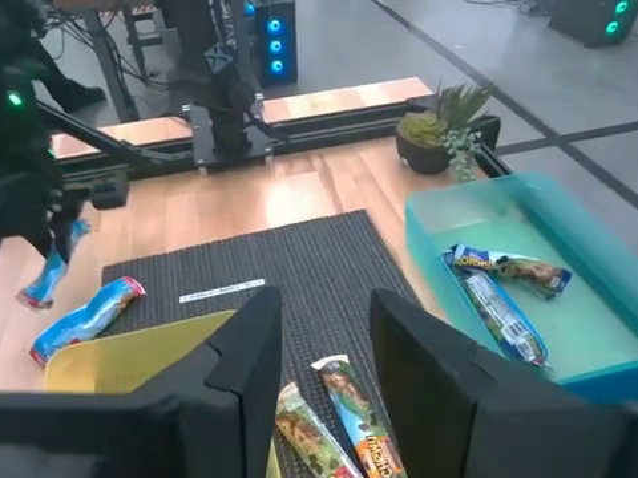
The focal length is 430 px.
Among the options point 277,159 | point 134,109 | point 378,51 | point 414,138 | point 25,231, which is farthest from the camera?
point 378,51

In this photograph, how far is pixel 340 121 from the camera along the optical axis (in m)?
0.739

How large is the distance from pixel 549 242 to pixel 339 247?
257mm

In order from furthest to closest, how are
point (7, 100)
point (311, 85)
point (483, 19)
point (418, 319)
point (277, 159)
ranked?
point (483, 19) → point (311, 85) → point (277, 159) → point (7, 100) → point (418, 319)

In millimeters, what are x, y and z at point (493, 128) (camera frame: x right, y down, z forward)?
(275, -176, 701)

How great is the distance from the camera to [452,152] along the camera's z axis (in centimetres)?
61.3

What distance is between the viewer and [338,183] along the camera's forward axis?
64.5 cm

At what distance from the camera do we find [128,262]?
21.19 inches

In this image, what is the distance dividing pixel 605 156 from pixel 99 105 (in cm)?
261.3

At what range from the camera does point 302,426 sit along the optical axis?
37.4cm

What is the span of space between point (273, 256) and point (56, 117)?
1.163ft

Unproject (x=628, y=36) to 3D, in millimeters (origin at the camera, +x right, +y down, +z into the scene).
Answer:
(2072, -1365, 3031)

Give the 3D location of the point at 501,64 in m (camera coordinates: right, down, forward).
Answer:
(1.163, -1.119, 2.824)

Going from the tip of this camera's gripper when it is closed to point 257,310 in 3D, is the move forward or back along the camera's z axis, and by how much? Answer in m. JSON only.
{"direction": "back", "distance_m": 0.022}

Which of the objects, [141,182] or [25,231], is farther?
[141,182]

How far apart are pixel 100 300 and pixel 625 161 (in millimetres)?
2348

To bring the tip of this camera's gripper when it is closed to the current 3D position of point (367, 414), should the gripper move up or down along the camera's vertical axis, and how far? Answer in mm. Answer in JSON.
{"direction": "down", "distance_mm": 137}

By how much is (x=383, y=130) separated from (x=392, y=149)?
0.040 m

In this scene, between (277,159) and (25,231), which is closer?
(25,231)

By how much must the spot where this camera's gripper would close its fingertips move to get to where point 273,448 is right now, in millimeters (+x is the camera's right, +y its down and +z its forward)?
(-43, 168, 268)

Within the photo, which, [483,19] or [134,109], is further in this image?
[483,19]

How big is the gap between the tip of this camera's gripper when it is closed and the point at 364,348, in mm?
357

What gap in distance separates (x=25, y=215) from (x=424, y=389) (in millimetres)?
410

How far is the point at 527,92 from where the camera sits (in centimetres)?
256.6

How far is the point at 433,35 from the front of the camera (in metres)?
3.175

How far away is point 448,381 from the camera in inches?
2.62

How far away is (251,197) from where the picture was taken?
2.053 ft
